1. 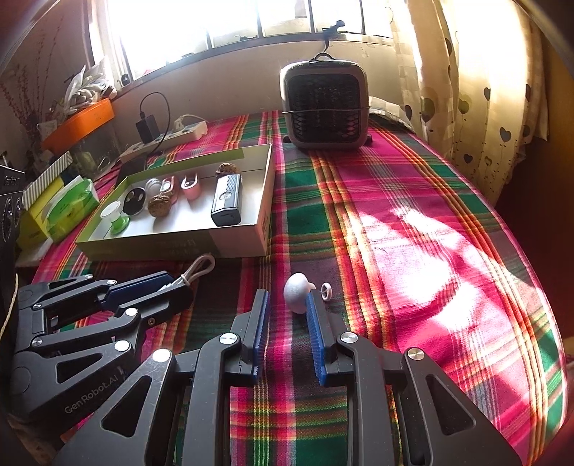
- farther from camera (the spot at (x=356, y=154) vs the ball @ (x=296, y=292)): the spot at (x=356, y=154)
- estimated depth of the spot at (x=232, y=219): 0.197 m
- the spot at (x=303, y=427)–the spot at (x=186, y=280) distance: 0.122 m
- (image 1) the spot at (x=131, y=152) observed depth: 0.431 m
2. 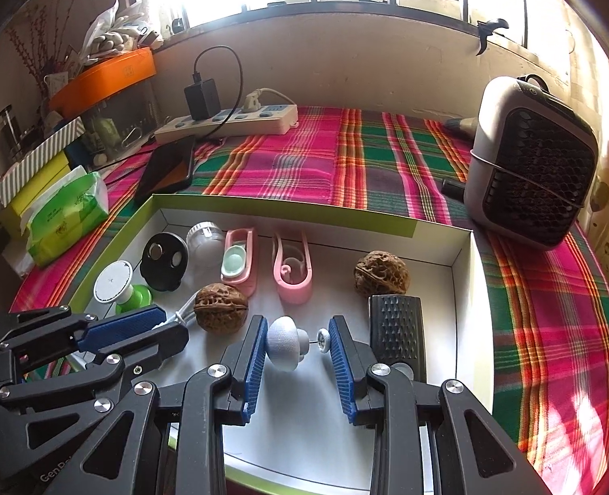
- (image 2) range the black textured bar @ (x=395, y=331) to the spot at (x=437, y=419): 0.048 m
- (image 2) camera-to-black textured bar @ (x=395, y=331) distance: 0.103 m
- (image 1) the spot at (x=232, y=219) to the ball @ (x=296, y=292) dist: 0.100 m
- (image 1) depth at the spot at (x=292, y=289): 0.132 m
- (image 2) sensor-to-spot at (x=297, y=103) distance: 0.431 m
